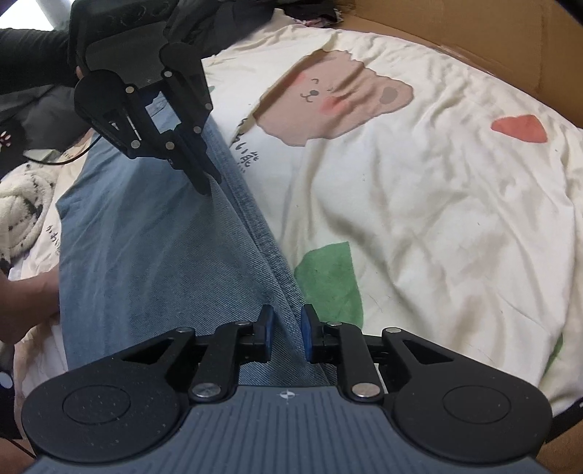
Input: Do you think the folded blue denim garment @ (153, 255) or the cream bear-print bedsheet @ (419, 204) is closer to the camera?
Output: the cream bear-print bedsheet
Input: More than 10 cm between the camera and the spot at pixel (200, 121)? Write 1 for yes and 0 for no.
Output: 1
